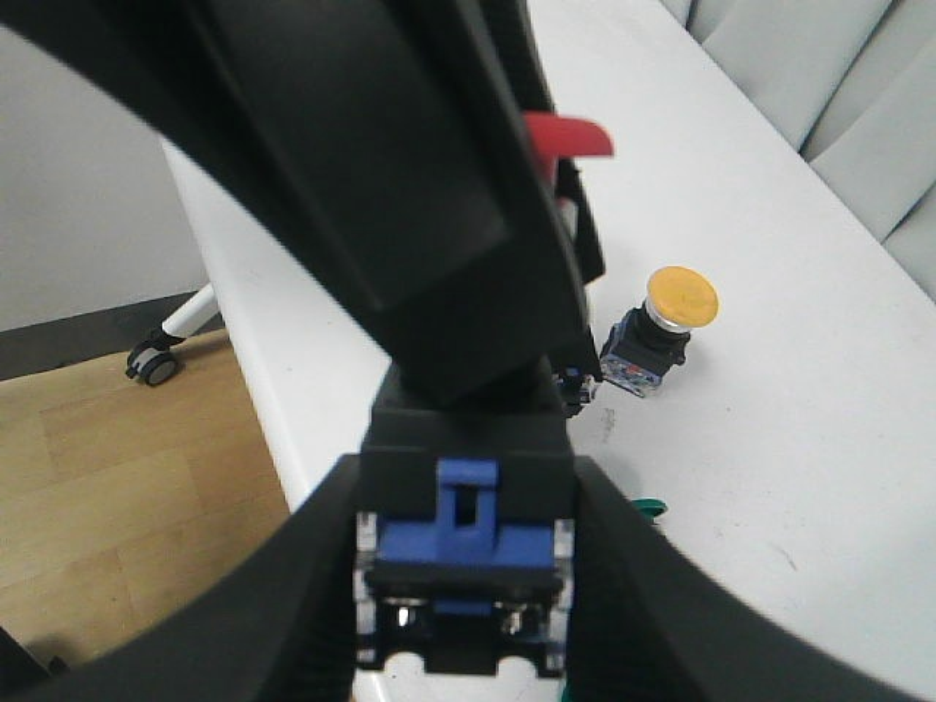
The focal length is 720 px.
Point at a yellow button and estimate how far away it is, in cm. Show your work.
Location: (683, 299)
Edges: (650, 280), (715, 312)
Apparent size = √((715 - 650)² + (312 - 280)²) = 72 px
Actual size ≈ 3.8 cm
Depth = focal length · actual size / apparent size = 720 · 3.8 / 72 = 38.0 cm
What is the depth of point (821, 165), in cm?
56.8
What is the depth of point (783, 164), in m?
0.554
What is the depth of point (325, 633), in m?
0.066
